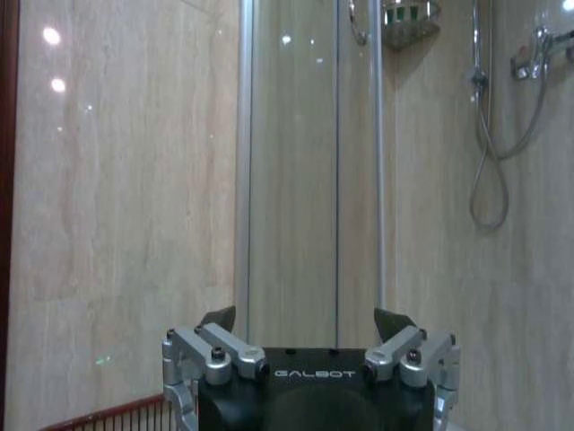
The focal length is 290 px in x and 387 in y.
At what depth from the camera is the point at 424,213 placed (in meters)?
1.28

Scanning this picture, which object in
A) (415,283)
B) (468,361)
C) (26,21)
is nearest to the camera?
(26,21)

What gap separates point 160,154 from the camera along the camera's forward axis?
75.4 cm

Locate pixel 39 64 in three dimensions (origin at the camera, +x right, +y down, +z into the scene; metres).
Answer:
(-0.530, -0.242, 0.614)

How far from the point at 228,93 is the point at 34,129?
1.502 ft

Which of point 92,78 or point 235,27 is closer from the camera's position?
point 92,78

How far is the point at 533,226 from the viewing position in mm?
997

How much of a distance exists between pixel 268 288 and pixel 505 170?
0.93m

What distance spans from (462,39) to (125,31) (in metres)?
1.23

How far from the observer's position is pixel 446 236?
1.21 m

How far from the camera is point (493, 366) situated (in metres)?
1.05

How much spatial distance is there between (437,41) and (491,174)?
503mm

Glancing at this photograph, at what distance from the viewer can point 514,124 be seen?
105.3 cm

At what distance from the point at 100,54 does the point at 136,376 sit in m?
0.58

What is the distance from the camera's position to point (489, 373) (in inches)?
41.86

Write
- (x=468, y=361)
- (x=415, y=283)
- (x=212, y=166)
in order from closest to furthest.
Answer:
1. (x=212, y=166)
2. (x=468, y=361)
3. (x=415, y=283)

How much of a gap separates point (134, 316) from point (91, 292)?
102 millimetres

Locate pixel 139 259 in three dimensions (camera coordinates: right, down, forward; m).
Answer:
(-0.376, 0.075, 0.720)

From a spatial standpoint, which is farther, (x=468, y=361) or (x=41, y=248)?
(x=468, y=361)

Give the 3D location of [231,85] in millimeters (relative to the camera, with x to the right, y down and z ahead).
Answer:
(-181, -299, 881)

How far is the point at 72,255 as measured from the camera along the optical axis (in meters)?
0.64

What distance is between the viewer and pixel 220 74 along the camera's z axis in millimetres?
858
